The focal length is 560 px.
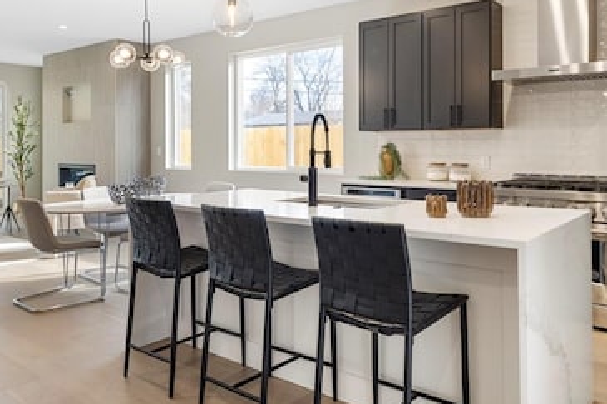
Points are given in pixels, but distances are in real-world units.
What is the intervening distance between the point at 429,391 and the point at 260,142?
4.74m

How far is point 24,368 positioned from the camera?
3.23 meters

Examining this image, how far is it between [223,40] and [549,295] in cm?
580

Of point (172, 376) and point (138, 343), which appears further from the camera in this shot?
point (138, 343)

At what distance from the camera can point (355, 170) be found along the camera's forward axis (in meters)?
5.75

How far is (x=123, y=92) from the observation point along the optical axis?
789 cm

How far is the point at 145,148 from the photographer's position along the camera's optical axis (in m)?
8.23

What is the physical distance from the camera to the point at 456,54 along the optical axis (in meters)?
4.61

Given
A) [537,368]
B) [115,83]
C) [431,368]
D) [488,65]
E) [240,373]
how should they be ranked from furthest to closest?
[115,83], [488,65], [240,373], [431,368], [537,368]

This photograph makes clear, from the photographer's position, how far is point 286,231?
2.93 m

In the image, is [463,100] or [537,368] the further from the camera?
[463,100]

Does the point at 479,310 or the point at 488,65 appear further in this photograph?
the point at 488,65

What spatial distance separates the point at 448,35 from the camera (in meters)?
4.65

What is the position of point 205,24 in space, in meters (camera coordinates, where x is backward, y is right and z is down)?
(-6.80, -1.20, -2.20)

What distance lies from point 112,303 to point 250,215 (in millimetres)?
2567

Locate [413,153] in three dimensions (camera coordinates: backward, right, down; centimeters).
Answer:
(-537, 107, -47)

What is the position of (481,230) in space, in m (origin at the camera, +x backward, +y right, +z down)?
(-2.05, 0.66, 0.10)

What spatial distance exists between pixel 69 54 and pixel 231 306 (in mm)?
6879

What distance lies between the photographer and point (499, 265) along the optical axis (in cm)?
216

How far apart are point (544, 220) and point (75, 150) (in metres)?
7.83

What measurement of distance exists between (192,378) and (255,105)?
4347mm

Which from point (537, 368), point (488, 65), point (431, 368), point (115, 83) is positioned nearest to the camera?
point (537, 368)

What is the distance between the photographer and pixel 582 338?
248cm
